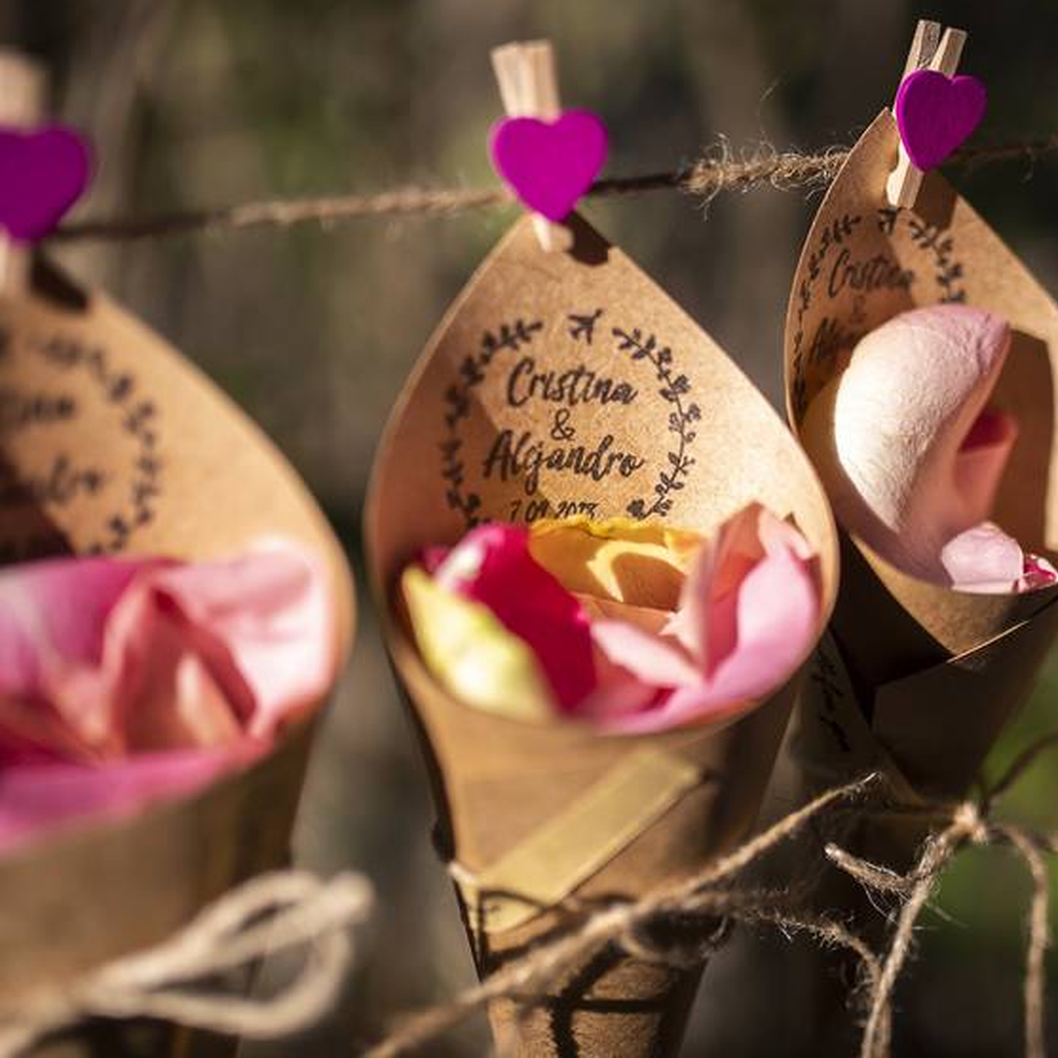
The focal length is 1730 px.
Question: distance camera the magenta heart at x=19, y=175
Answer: around 23.8 centimetres

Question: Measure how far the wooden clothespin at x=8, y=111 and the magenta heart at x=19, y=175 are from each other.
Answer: around 0.9 centimetres

